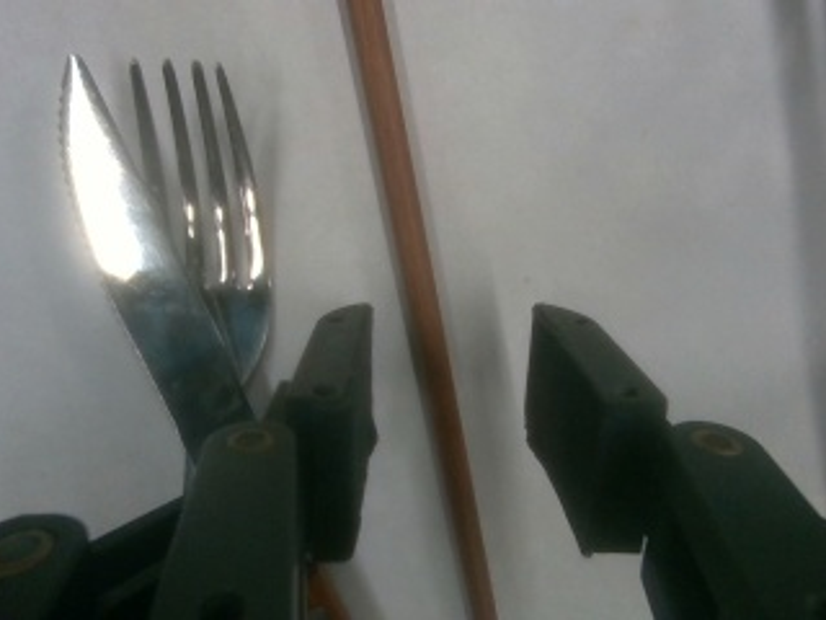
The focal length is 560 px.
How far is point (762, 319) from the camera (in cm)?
12.8
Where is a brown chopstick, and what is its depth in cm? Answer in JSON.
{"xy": [411, 298], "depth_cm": 12.0}
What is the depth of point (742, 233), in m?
0.13
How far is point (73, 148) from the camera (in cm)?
10.1
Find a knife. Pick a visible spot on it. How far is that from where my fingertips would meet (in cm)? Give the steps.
Where the fingertips would meet: pixel (446, 343), depth ≈ 11.2 cm
Knife: pixel (132, 282), depth ≈ 10.4 cm
Ahead = object depth - fingertip depth = 10.4 - 11.2 = -0.8 cm
Right of the fingertips ≈ -5.9 cm
Down from the fingertips ≈ -1.2 cm
Total distance = sqrt(ahead^2 + right^2 + down^2) = sqrt((-0.8)^2 + (-5.9)^2 + (-1.2)^2) = 6.1 cm
